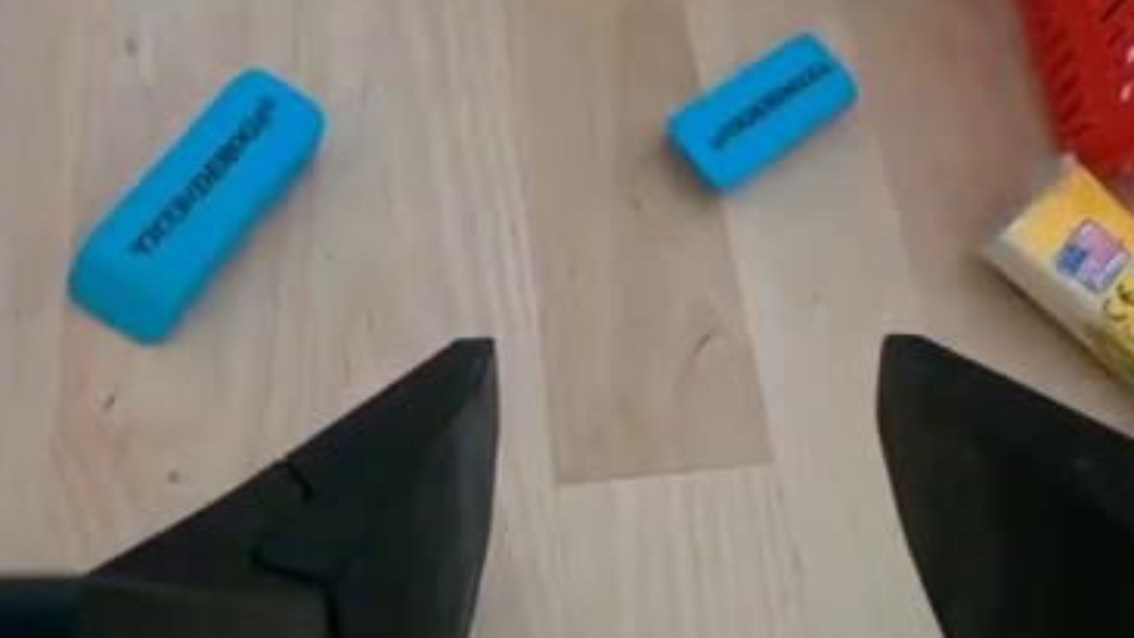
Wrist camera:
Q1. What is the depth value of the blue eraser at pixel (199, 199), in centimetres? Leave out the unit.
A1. 20.0

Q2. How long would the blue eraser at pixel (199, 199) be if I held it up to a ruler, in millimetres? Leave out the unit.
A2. 60

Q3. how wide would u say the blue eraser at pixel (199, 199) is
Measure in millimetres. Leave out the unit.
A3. 24

